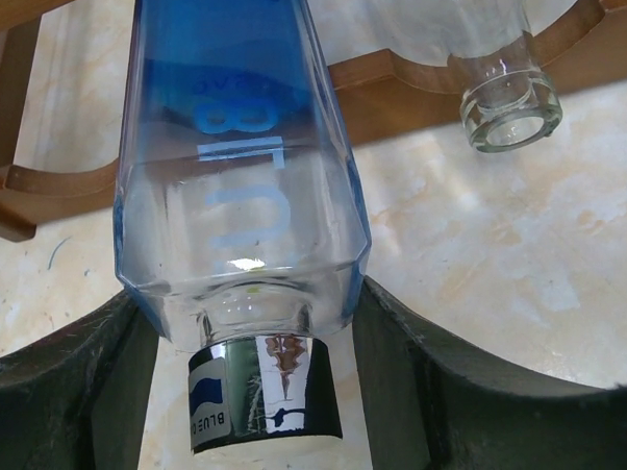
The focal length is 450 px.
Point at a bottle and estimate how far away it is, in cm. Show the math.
Position in the image: (243, 229)
Opposite edges: (114, 214), (365, 214)
Apparent size = 365 − 114 = 251 px
True size ≈ 6.3 cm
Depth = focal length × true size / apparent size = 450 × 6.3 / 251 = 11.3 cm
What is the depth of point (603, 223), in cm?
16.5
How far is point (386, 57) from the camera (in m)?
0.17
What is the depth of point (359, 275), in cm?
11.6
